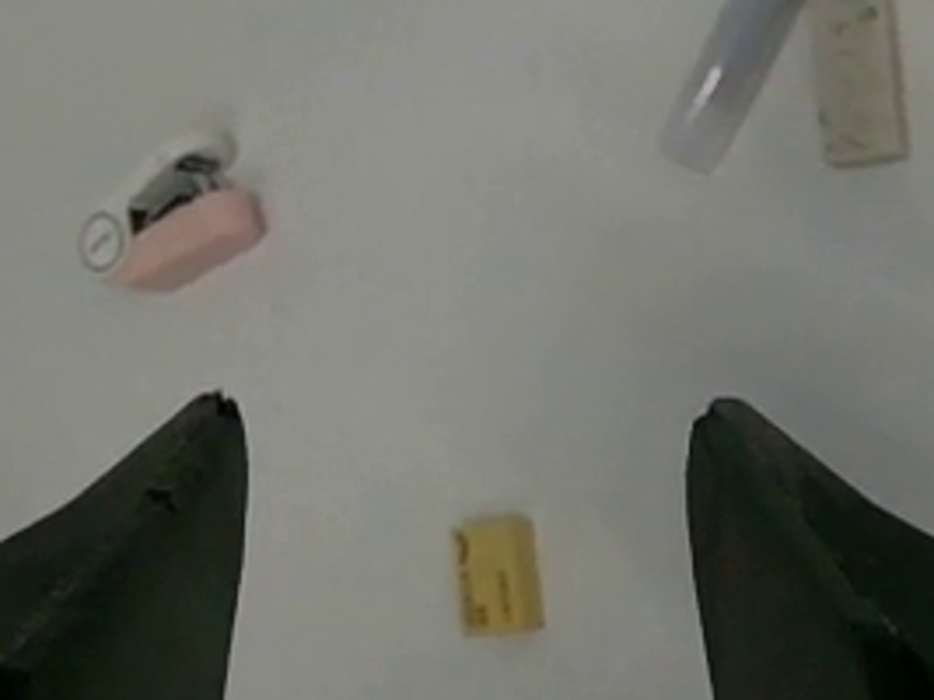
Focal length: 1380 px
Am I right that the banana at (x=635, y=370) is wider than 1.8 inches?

No banana in view

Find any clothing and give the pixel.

Not in view

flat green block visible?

Nope

